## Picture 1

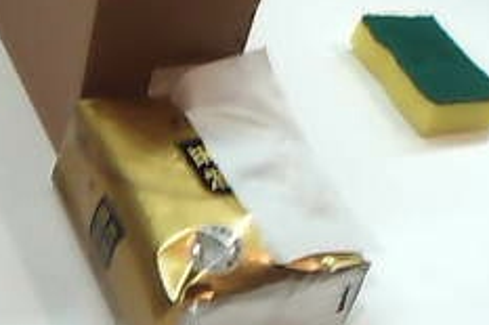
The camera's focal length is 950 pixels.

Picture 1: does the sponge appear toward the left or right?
Right.
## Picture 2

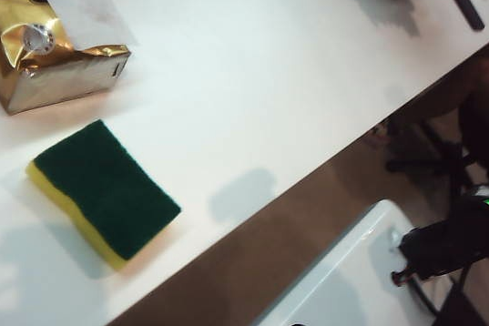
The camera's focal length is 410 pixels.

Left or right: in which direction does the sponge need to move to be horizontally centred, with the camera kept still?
Right.
